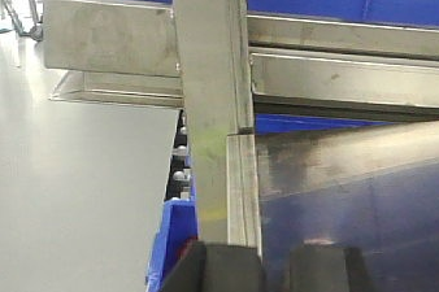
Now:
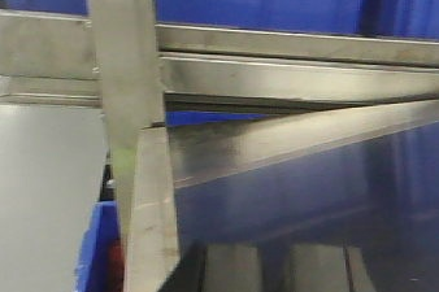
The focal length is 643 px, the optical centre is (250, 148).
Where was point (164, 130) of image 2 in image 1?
[252, 137]
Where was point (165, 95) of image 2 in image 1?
[255, 97]
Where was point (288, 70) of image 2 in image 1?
[399, 71]
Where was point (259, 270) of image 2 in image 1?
on the gripper
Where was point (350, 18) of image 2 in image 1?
out of view
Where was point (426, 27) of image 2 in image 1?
out of view
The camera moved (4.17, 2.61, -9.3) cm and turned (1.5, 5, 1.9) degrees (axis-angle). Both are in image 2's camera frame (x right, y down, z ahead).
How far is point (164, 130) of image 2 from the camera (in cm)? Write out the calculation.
In image 1: (252, 137)
Lens distortion: small
Corrected for the turn = (252, 137) rotated by (-1.5, -5, -1.9) degrees = (196, 155)
Disparity in x = 196 − 164 = 32 px
Pixels from centre = 196 − 250 = -54 px
Depth = (focal length × move right − pixels from centre × move ahead) / disparity = (643 × 4.17 − (-54) × (-9.3)) / 32 = (2681.31 − 502.2) / 32 = 2179.11 / 32 = 68.1 cm
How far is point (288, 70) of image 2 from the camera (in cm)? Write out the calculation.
In image 1: (399, 71)
Lens distortion: small
Corrected for the turn = (399, 71) rotated by (-1.5, -5, -1.9) degrees = (338, 85)
Disparity in x = 338 − 288 = 50 px
Pixels from centre = 338 − 250 = 88 px
Depth = (focal length × move right − pixels from centre × move ahead) / disparity = (643 × 4.17 − 88 × (-9.3)) / 50 = (2681.31 − (-818.4)) / 50 = 3499.71 / 50 = 70.0 cm
